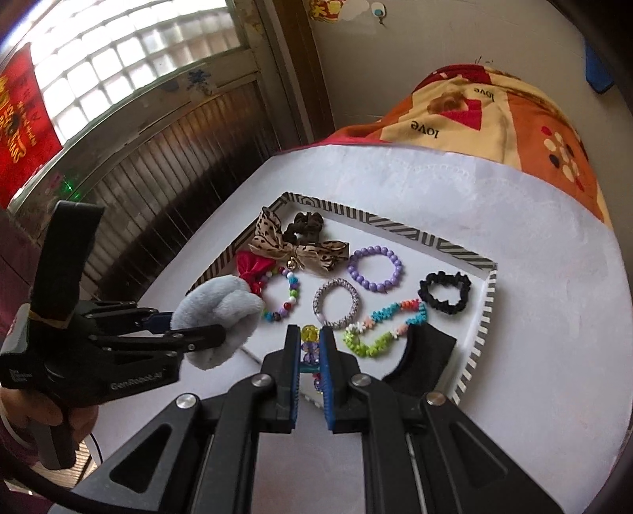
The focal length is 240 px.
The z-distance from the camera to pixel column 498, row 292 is 23.3 cm.
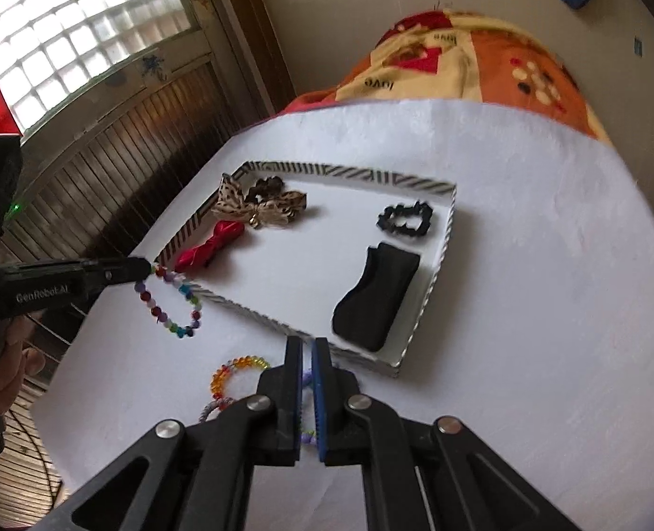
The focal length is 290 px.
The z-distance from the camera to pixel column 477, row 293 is 25.9 cm.
